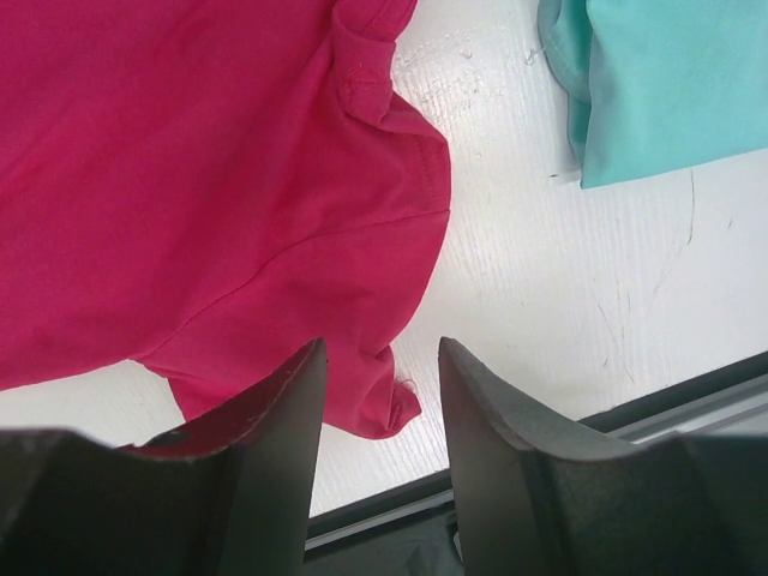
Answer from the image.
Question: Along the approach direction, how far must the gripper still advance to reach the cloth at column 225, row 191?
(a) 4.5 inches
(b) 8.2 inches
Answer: a

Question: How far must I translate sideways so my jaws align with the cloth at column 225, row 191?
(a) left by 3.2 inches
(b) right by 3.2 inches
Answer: a

